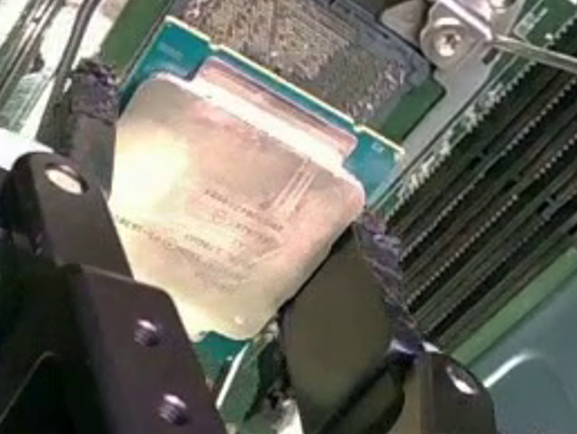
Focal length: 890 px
lens-to-pixel (258,314) distance ... 15.8cm.
the cpu near (231,182) depth value ... 14.3cm.
pixel (186,59) depth from viewpoint ... 13.5cm.
pixel (282,171) depth estimate ... 14.3cm.
depth of pixel (385,345) ... 13.1cm.
pixel (506,119) vs pixel (48,352) closest ... Pixel (48,352).
